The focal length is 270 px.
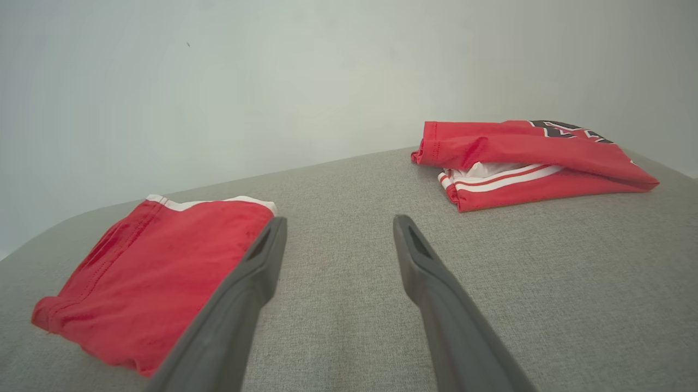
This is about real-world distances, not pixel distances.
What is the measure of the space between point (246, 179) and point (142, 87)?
14.11 inches

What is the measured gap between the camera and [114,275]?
0.715ft

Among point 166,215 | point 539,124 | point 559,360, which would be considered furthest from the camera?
point 539,124

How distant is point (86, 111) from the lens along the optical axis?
59.5 cm

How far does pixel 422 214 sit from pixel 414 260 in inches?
7.76

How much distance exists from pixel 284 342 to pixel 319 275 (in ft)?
0.203

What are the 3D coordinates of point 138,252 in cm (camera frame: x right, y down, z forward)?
(-18.5, 3.1, 23.4)

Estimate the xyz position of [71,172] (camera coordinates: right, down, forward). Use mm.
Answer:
(-715, -117, 668)

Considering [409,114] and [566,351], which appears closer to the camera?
[566,351]

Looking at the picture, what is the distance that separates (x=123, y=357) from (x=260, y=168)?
0.536m

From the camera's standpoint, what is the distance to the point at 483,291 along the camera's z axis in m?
0.197

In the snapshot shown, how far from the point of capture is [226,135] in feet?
2.035

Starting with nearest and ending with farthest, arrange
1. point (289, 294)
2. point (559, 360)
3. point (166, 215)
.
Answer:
point (559, 360) → point (289, 294) → point (166, 215)

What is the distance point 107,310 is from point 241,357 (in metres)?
0.200

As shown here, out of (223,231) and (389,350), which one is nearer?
(389,350)

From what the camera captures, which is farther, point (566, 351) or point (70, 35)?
point (70, 35)

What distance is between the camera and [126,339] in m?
0.178

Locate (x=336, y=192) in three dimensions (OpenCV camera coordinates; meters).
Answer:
(-0.016, -0.033, 0.354)

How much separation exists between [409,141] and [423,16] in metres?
0.238

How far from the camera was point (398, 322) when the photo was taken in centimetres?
18.8

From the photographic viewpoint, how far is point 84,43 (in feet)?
1.730

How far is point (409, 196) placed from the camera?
31.2 cm

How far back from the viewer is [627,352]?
0.146 m
